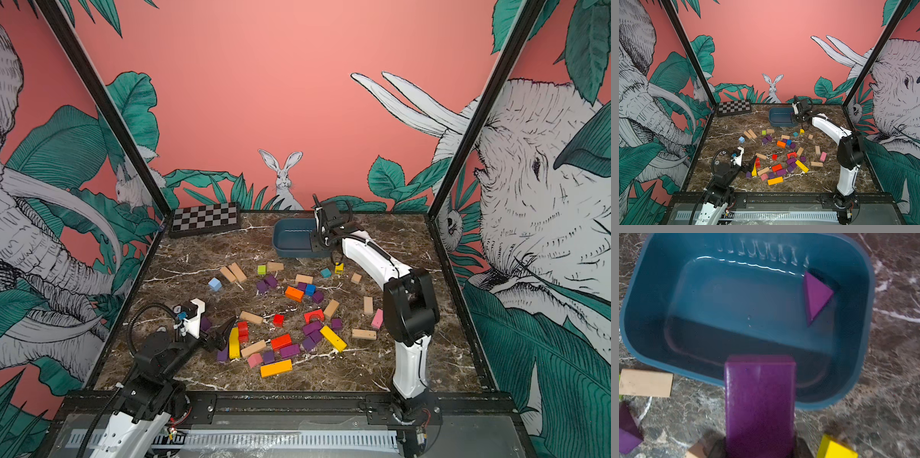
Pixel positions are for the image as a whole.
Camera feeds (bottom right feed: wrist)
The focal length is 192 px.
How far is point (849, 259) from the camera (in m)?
0.196
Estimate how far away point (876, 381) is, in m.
0.225
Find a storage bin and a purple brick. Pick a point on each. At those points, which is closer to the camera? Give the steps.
Storage bin: at (639, 307), depth ≈ 21.7 cm
Purple brick: at (760, 419), depth ≈ 8.0 cm
Depths: 8.0 < 21.7
Answer: purple brick
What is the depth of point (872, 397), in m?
0.223
